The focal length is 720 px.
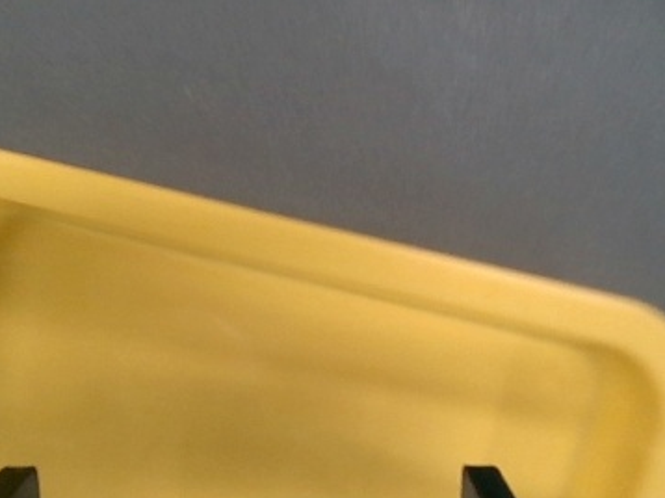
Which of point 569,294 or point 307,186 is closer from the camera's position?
point 569,294

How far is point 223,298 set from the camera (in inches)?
9.64

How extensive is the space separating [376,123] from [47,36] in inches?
4.43

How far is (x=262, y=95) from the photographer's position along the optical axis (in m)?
0.234

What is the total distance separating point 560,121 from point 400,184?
0.179 feet

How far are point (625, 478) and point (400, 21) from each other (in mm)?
162

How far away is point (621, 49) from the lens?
9.09 inches

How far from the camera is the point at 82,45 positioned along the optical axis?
0.759ft

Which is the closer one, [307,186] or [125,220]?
[125,220]

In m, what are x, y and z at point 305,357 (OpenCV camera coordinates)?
(-0.010, 0.037, 0.248)

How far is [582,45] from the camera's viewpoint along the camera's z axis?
23.1 centimetres

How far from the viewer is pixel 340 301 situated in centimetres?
24.5

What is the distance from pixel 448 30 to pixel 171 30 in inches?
3.51

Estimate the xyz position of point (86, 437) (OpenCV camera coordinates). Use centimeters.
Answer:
(-8.9, 6.8, 25.4)

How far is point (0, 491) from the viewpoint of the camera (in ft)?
0.439

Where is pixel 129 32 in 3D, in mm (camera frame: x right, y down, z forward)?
(-67, -71, 230)

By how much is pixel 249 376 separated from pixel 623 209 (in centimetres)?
13.6

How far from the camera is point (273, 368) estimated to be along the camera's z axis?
24.9cm

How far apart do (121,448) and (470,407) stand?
124 mm

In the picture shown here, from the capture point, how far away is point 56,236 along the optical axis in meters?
0.241
